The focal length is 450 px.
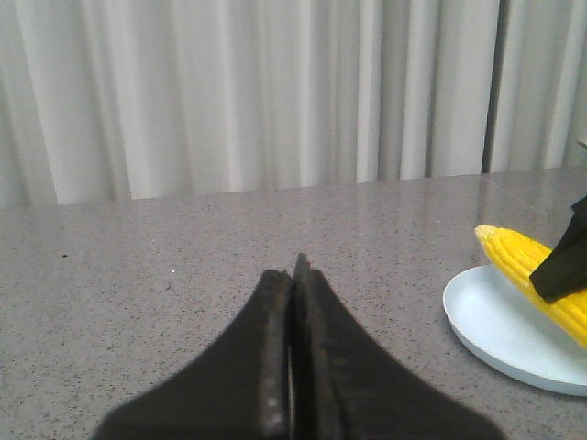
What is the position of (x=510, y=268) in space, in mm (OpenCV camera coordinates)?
(203, 64, 427)

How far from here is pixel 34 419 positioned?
34.9cm

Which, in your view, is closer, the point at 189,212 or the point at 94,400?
the point at 94,400

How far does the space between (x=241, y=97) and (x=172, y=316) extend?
427 millimetres

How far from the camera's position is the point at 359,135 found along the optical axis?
822 mm

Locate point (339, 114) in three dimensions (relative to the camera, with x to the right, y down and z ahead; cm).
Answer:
(8.3, -15.6, 81.7)

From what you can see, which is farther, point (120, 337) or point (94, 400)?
point (120, 337)

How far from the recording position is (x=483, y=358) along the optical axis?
380mm

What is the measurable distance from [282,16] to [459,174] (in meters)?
0.442

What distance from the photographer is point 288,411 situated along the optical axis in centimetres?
6.8

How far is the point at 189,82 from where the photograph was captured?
77.0cm

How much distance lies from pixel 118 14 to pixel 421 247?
56.9 cm

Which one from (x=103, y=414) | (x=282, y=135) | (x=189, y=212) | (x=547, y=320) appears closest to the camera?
(x=103, y=414)

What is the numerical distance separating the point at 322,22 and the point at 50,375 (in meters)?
0.624

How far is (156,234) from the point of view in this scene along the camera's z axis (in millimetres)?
662

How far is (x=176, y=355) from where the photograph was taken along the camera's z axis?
0.413 m

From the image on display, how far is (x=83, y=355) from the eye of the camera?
0.418 m

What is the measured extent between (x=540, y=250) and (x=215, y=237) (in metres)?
0.407

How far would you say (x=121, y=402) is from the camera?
362mm

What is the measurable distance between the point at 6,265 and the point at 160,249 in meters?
0.194

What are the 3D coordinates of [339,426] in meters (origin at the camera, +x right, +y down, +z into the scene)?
(0.006, 0.031, 0.061)

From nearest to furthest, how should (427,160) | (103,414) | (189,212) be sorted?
(103,414) < (189,212) < (427,160)

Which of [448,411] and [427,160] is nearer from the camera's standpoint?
[448,411]
